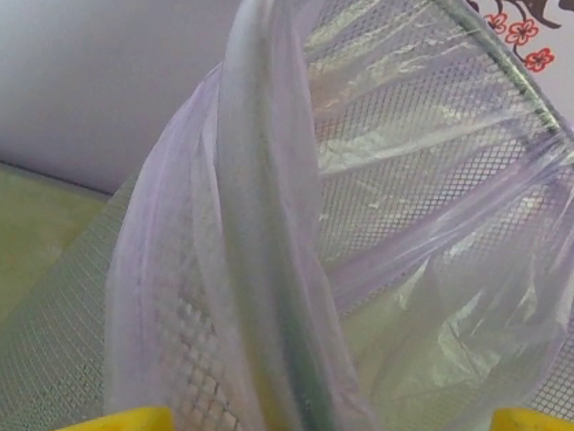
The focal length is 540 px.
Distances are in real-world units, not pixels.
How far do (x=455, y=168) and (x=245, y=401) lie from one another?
0.21 m

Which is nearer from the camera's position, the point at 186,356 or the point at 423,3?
the point at 186,356

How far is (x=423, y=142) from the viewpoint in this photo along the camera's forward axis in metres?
0.26

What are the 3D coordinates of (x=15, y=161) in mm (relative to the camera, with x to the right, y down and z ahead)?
(-184, -37, 379)

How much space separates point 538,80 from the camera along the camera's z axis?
1.210 feet

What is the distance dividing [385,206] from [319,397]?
0.20 meters

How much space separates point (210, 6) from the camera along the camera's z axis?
0.961 feet

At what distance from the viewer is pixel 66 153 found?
37.9 centimetres

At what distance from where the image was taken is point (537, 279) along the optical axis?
0.27 meters

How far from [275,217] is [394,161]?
18.1 centimetres

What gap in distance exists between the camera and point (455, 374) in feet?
0.92

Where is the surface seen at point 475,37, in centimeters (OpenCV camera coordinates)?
(8.2, -7.7, 22.9)

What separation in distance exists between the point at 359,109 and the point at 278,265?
0.537 ft

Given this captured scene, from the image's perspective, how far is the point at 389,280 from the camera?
285 millimetres

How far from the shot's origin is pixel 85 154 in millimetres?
383

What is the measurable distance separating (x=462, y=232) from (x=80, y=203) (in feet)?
0.85

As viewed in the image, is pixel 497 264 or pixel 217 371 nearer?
pixel 217 371

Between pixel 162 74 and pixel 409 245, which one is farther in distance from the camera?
pixel 162 74

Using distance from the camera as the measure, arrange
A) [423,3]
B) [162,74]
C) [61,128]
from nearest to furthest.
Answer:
1. [423,3]
2. [162,74]
3. [61,128]

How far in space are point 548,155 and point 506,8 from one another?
11.1cm

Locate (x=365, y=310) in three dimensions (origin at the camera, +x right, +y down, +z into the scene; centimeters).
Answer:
(4.3, 5.2, 28.9)

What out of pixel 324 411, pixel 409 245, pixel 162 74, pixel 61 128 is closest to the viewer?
pixel 324 411

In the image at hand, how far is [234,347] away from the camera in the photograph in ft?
0.28
